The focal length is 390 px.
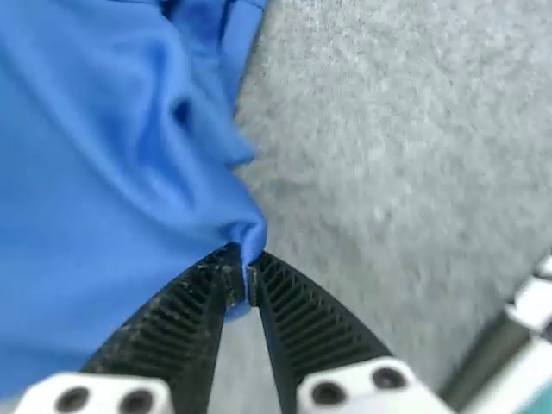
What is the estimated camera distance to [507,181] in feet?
0.592

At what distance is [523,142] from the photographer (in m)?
0.178

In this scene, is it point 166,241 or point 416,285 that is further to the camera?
point 416,285

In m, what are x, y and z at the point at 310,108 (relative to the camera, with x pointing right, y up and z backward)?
(0.017, 0.041, -0.169)

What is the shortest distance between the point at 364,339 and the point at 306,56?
0.392 ft

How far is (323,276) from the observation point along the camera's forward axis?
0.183 metres

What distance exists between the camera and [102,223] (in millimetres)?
143

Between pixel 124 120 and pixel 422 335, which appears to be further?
pixel 422 335

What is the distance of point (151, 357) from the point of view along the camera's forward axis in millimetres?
86

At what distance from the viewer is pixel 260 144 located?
0.170 metres

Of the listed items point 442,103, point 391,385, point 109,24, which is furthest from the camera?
point 442,103

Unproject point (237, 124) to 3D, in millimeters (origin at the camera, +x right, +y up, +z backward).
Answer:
(-14, 34, -169)

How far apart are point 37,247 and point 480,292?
0.633 feet

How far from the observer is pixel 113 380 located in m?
0.074

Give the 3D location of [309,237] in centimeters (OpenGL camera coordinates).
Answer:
(1.8, -1.6, -17.9)

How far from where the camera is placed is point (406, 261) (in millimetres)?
184

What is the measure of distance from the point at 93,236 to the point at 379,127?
125 millimetres

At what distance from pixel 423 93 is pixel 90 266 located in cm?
15.2

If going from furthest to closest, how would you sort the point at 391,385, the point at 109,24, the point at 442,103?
1. the point at 442,103
2. the point at 109,24
3. the point at 391,385

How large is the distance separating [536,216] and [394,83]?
0.093 m

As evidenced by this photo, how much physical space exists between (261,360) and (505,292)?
122 millimetres

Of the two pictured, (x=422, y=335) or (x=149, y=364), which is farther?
(x=422, y=335)

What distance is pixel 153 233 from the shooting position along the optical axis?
0.468 ft
